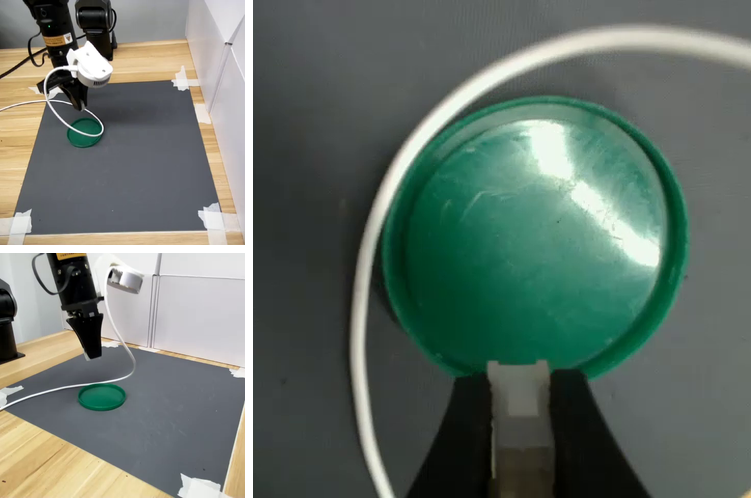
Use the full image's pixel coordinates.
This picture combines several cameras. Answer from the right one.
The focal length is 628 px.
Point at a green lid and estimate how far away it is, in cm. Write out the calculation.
Location: (534, 234)
Opposite edges: (382, 233), (689, 240)
Apparent size = √((689 - 382)² + (240 - 233)²) = 307 px
Real size ≈ 9.2 cm
Depth = focal length · real size / apparent size = 628 · 9.2 / 307 = 18.8 cm
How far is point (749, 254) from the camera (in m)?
0.198
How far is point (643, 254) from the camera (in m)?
0.193
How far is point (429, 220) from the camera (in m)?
0.184
